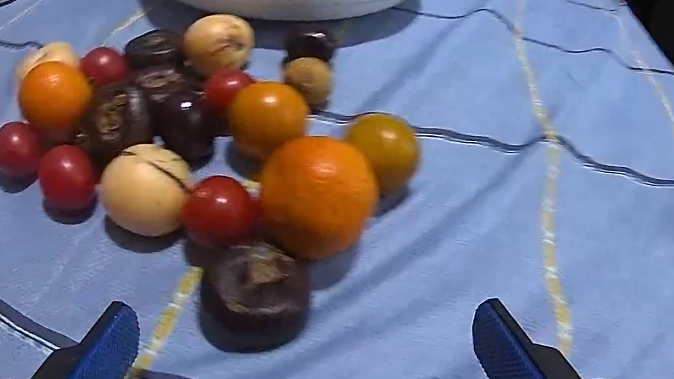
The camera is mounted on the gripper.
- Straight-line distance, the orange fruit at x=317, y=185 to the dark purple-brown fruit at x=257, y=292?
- 4.2 cm
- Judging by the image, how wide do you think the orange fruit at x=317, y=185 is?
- 4.4 cm
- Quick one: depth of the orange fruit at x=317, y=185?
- 14.6 cm
